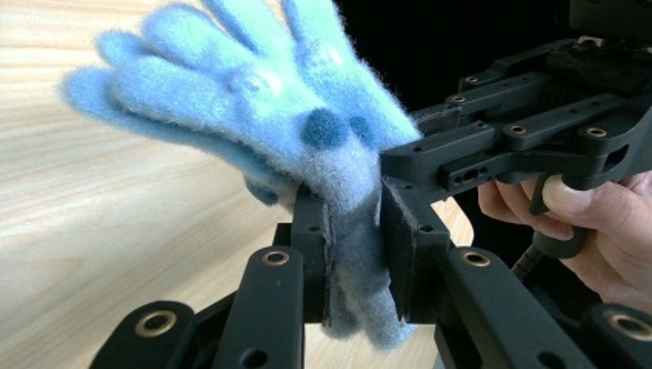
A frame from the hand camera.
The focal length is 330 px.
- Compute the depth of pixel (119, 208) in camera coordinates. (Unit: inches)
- 7.6 in
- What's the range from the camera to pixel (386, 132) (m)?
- 0.105 m
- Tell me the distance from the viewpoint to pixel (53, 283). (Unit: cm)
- 15.8 cm
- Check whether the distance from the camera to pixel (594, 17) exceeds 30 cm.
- no
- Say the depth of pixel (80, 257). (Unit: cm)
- 17.0 cm
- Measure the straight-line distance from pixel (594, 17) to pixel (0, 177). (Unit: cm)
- 28.7 cm
